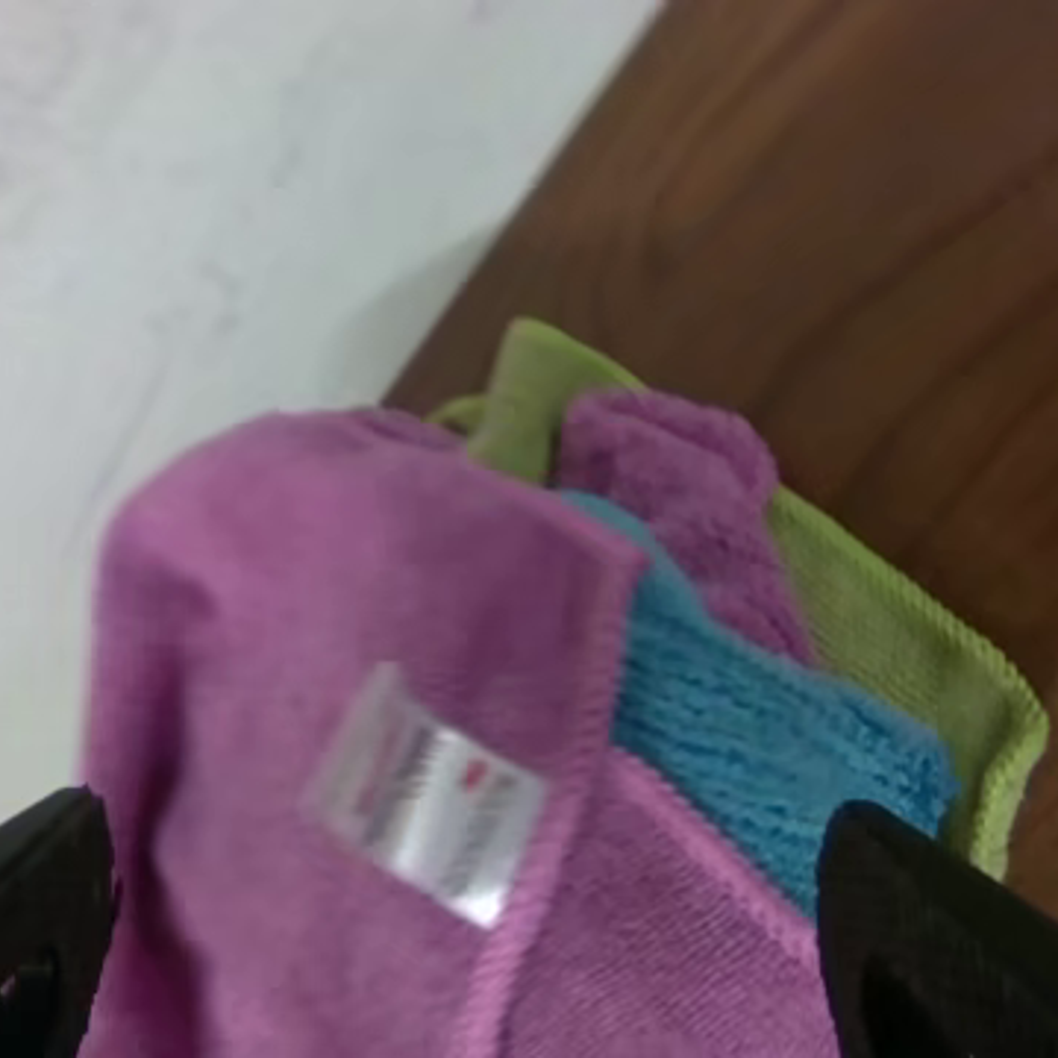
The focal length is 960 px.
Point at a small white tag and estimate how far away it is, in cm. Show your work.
Position in the image: (424, 797)
Edge pixels: (388, 867), (469, 738)
Span in the image = sqrt((469 - 388)^2 + (867 - 738)^2) = 152 px
Actual span: about 2.2 cm
Depth = focal length * actual span / span in the image = 960 * 2.2 / 152 = 13.9 cm
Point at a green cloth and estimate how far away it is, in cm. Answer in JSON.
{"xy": [894, 642], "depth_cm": 17.8}
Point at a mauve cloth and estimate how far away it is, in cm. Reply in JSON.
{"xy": [327, 553], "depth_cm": 16.0}
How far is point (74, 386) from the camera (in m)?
0.293
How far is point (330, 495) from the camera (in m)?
0.162
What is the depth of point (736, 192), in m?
0.233
